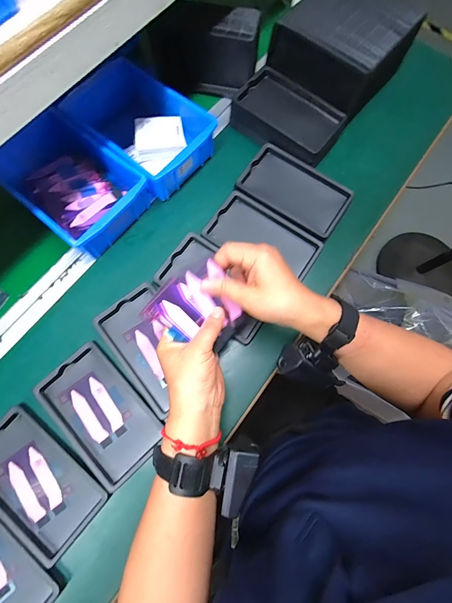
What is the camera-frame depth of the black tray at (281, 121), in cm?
46.3
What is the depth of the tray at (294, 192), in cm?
45.2
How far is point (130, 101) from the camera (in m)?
0.412
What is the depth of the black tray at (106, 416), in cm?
36.6
